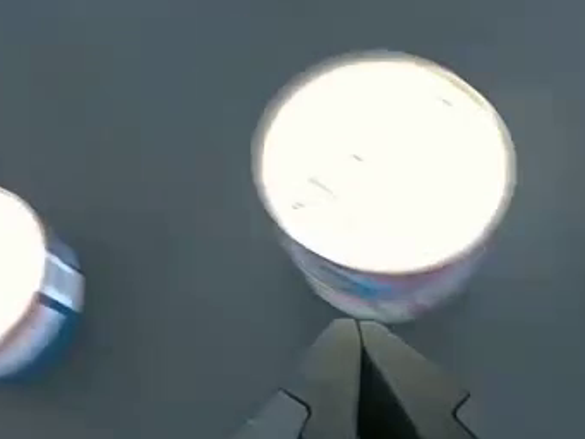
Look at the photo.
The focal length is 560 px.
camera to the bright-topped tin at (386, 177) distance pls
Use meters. 0.197 m
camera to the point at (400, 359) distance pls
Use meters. 0.085 m
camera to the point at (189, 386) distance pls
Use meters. 0.246 m
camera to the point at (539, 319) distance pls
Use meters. 0.237 m
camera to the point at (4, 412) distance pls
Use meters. 0.253 m
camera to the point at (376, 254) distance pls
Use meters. 0.185 m
